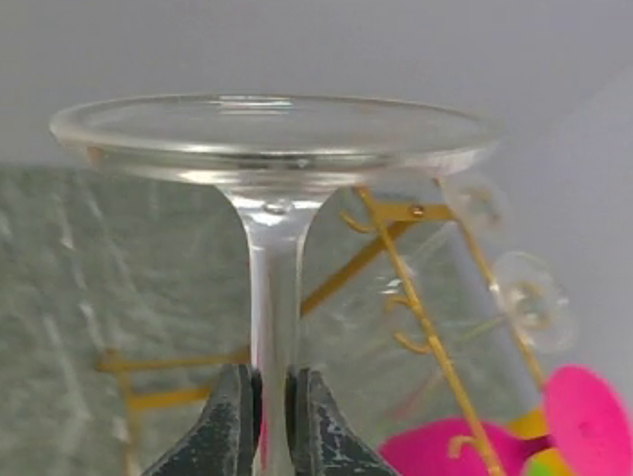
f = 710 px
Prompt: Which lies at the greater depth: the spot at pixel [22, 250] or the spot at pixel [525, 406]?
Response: The spot at pixel [525, 406]

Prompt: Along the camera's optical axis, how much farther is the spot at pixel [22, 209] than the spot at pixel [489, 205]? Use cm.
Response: Roughly 18.5 cm

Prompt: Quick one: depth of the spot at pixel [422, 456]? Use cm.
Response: Roughly 48.5 cm

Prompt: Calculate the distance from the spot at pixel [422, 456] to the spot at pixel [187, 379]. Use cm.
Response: Roughly 27.5 cm

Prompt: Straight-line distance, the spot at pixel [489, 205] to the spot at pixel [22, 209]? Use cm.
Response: Roughly 43.7 cm

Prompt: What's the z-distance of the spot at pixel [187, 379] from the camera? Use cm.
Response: Roughly 67.4 cm

